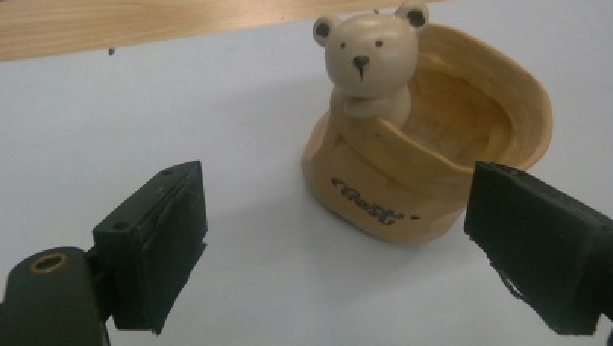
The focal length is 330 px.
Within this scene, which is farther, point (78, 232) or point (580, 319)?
point (78, 232)

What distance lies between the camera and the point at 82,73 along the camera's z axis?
0.681 ft

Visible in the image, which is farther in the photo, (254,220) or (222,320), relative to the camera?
(254,220)

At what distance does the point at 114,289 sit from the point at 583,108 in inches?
11.68

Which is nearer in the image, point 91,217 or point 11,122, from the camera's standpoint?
point 91,217

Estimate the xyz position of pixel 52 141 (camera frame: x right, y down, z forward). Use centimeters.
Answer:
(-14.2, -1.7, 18.1)

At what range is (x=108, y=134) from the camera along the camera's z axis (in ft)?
0.614

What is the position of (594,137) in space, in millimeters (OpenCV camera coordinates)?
(192, -24, 221)

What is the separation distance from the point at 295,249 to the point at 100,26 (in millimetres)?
242

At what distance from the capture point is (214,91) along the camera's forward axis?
21.0cm

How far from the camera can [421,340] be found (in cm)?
14.8

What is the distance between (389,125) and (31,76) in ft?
0.734

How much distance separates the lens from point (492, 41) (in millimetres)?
262

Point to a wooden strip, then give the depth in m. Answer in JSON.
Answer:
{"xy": [169, 18], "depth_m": 0.271}

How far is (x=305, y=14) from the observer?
290mm

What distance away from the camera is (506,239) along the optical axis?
0.085 metres

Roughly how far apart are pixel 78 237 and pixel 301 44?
184 millimetres

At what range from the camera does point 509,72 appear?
0.138m
